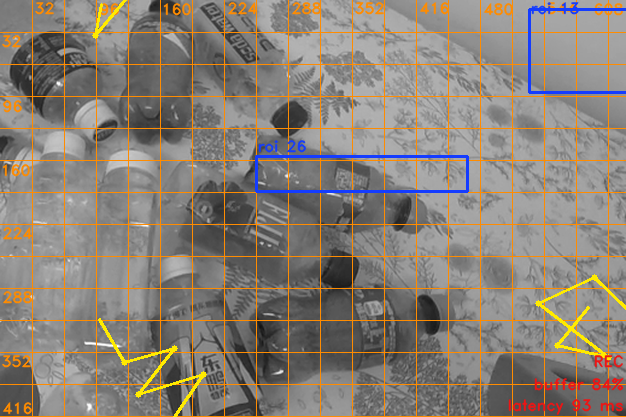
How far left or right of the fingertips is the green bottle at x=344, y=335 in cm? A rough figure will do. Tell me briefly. Around 6 centimetres right.
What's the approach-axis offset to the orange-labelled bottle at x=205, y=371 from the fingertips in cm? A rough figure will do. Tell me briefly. About 16 centimetres, forward only.
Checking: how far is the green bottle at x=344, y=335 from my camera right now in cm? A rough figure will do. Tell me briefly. Looks like 33 centimetres.
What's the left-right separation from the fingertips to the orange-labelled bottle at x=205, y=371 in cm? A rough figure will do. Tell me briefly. 4 centimetres left.
